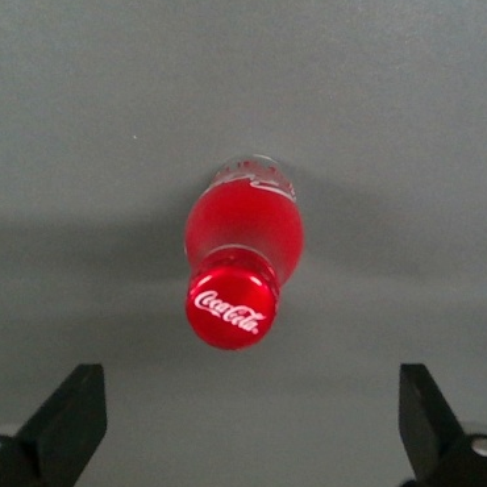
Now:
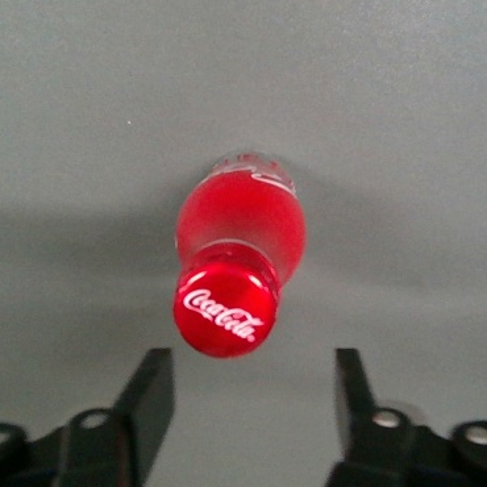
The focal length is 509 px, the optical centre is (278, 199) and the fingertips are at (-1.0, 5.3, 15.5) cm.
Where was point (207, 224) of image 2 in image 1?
[212, 231]
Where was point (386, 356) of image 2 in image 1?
[389, 341]
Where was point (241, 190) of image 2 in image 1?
[241, 198]
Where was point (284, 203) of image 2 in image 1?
[282, 207]
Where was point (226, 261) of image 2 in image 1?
[229, 265]
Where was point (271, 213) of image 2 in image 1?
[270, 218]
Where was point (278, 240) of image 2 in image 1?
[277, 242]
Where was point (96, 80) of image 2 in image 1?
[101, 100]
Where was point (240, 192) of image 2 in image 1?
[240, 201]
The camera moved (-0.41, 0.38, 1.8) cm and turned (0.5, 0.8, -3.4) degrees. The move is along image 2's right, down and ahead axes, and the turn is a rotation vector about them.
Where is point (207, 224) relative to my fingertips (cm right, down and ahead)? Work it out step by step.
Same point in image 1: (212, 231)
Lens distortion: small
With the camera's turn undone = (212, 231) rotated by (-0.5, -0.8, 3.4) degrees = (203, 231)
Shift in y = 231 - 224 = 7 px, too small to triangulate
Depth ≈ 16.7 cm
Right of the camera = (x - centre x) × depth / focal length = (207 - 278) × 16.7 / 509 = -2.3 cm
Down from the camera = (y - centre y) × depth / focal length = (224 - 199) × 16.7 / 509 = 0.8 cm
Offset = (right, down, depth) - fingertips = (-2.3, 0.8, 16.7) - (-1.0, 5.3, 15.5) = (-1.3, -4.5, 1.2) cm
Between the fingers? no
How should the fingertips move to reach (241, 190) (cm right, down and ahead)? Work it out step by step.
Same point in image 1: (241, 198)
Lens distortion: small
With the camera's turn undone = (241, 198) rotated by (-0.5, -0.8, 3.4) degrees = (234, 200)
Shift in y = 200 - 190 = 10 px
Pixels from centre = 200 - 199 = 1 px
Depth = (focal length × move down - pixels from centre × move ahead) / shift = (509 × 0.38 - 1 × 1.8) / 10 = (193.42 - 1.8) / 10 = 191.62 / 10 = 19.2 cm
Right of the camera = (x - centre x) × depth / focal length = (241 - 278) × 19.2 / 509 = -1.4 cm
Down from the camera = (y - centre y) × depth / focal length = (190 - 199) × 19.2 / 509 = -0.3 cm
Offset = (right, down, depth) - fingertips = (-1.4, -0.3, 19.2) - (-1.0, 5.3, 15.5) = (-0.4, -5.6, 3.7) cm
Between the fingers? no
